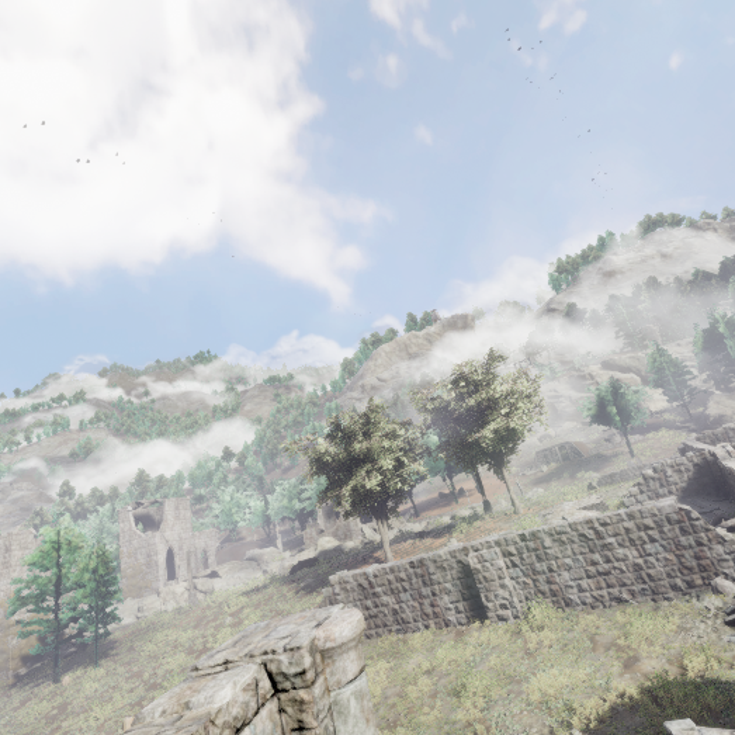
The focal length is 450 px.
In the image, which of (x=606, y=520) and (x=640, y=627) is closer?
(x=640, y=627)

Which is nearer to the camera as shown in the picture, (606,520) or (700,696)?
(700,696)

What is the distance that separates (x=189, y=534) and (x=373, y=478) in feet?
145

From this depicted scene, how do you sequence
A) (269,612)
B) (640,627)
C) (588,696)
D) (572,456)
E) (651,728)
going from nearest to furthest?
(651,728), (588,696), (640,627), (269,612), (572,456)

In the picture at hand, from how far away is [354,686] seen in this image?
453cm

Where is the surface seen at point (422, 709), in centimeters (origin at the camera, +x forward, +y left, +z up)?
(1395, -173, -1066)

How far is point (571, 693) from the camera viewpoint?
39.9 feet

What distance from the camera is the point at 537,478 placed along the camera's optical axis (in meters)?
57.6

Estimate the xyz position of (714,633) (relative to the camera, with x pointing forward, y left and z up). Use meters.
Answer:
(12.66, -10.02, -7.70)

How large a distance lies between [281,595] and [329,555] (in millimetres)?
16818

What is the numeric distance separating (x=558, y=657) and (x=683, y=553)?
5522 millimetres

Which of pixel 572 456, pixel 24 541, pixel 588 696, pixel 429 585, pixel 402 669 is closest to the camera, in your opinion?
pixel 588 696

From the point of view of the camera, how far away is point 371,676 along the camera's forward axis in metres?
16.7

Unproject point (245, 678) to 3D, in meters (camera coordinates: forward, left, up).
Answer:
(3.74, 1.00, -2.57)

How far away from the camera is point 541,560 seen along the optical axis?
55.9ft

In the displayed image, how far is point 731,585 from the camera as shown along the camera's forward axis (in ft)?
45.8

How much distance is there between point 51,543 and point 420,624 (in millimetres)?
28679

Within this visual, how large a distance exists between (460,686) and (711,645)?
722 centimetres

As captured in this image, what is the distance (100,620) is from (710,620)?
1392 inches

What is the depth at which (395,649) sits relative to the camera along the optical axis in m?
18.1

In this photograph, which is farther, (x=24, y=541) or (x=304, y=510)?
(x=304, y=510)

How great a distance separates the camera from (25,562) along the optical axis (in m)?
31.9

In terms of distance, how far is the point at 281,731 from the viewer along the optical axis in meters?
3.96
